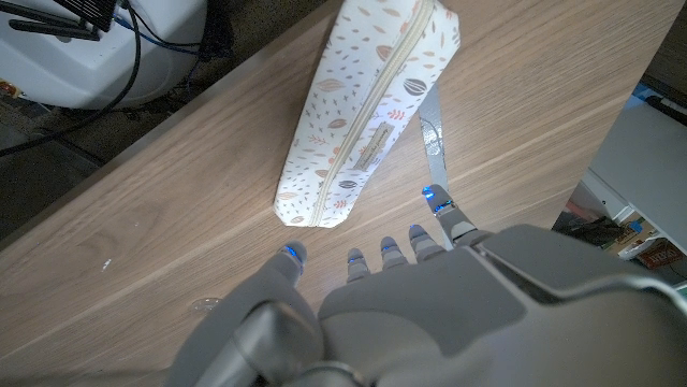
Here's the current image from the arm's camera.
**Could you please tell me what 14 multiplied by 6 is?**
It is 84

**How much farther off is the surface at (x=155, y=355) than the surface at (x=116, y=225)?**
282 mm.

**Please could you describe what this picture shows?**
A grey robotic hand reaches over a wood-grain surface towards a light-coloured zip pouch, with cables and other items around the edges.

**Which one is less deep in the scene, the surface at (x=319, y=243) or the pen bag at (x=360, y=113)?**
The pen bag at (x=360, y=113).

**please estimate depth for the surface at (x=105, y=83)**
608 mm.

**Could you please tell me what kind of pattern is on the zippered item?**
Small leaves and seed-like shapes

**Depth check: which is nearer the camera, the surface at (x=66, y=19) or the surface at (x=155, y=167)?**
The surface at (x=155, y=167).

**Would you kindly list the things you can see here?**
I can see a patterned zip pouch, a wooden surface, a grey robotic hand, a strip of grey tape, and a white object with black cables near it.

